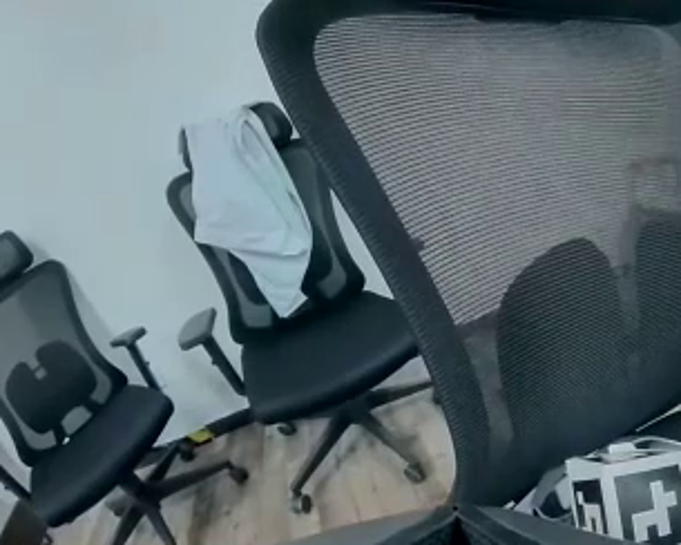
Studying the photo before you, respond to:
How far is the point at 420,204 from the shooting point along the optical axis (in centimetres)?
25.6

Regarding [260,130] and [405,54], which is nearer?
[405,54]

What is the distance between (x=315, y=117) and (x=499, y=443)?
0.301 metres

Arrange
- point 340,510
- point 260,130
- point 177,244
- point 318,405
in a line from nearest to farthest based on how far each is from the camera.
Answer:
point 318,405
point 340,510
point 260,130
point 177,244

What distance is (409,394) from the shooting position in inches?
46.73

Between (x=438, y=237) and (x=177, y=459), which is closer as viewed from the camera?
(x=438, y=237)

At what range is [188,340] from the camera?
2.433 ft

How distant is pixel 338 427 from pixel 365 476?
0.182m

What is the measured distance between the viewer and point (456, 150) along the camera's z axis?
258mm

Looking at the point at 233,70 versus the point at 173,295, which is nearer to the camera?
the point at 233,70

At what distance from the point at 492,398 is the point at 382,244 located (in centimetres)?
15.4

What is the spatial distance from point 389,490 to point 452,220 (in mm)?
923

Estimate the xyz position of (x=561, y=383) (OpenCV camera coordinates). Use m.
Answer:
(0.197, 0.097, 0.249)

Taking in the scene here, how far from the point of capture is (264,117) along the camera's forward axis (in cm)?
112.7

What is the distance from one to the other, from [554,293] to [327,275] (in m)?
0.968

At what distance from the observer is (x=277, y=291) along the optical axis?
112.2 centimetres

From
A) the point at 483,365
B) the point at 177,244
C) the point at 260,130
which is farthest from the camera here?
the point at 177,244

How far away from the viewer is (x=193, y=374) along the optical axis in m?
1.369

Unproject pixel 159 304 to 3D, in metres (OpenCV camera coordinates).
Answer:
(-0.678, 0.099, 1.282)

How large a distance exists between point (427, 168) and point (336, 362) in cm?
65.7

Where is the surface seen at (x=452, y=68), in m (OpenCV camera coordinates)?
(0.081, -0.174, 0.260)

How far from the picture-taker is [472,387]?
24.2 cm

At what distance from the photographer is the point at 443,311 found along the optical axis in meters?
0.247
